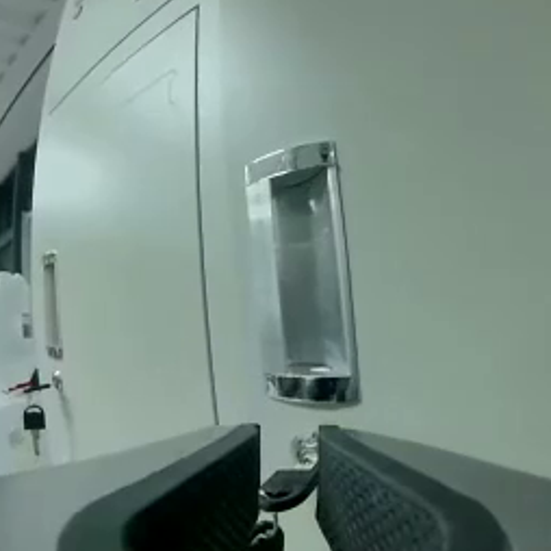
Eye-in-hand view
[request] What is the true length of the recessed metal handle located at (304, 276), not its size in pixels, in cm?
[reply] around 11.6 centimetres
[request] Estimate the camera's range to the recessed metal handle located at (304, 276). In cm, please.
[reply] around 14.3 centimetres
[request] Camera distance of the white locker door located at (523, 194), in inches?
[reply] around 3.9 inches
